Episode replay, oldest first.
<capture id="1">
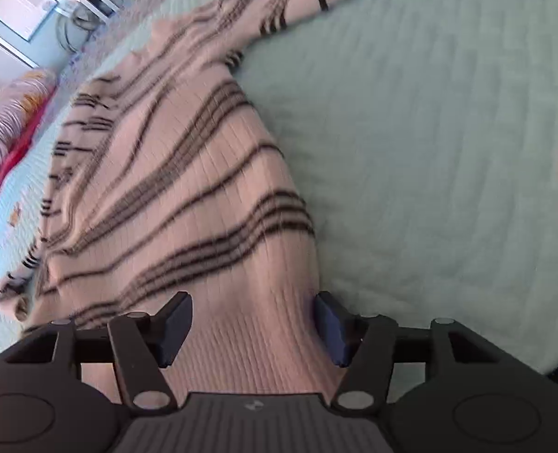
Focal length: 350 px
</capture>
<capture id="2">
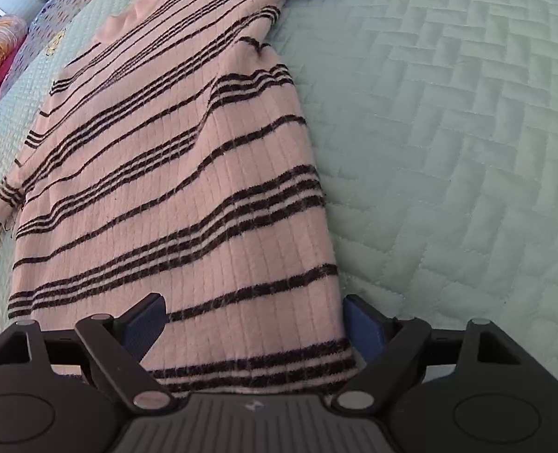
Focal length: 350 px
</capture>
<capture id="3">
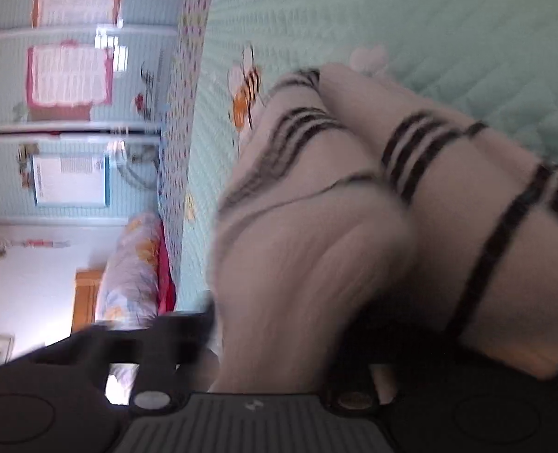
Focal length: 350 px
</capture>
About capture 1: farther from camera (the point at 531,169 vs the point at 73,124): point at 73,124
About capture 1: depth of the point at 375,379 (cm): 6.5
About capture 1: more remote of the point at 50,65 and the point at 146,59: point at 50,65
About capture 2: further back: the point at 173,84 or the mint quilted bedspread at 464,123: point at 173,84
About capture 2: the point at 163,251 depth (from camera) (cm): 20.4
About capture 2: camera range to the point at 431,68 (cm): 17.6
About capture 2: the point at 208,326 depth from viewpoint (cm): 17.0
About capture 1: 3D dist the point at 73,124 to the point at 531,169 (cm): 52.3
